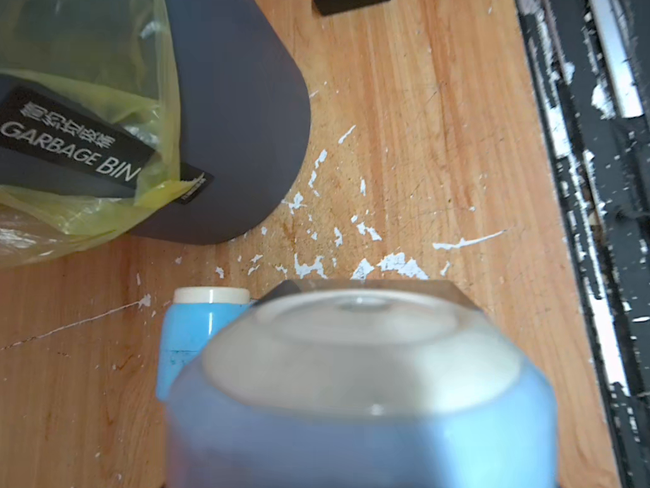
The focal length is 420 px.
### depth check: the spot at pixel (602, 57) vs the spot at pixel (81, 22), which is farther
Return JSON.
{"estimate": "spot at pixel (602, 57)"}

### depth check: the spot at pixel (630, 472) vs the spot at pixel (143, 54), which is farther
Return JSON.
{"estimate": "spot at pixel (630, 472)"}

### depth check: the spot at pixel (126, 219) vs the spot at pixel (438, 208), which is farther
Return JSON.
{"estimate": "spot at pixel (438, 208)"}

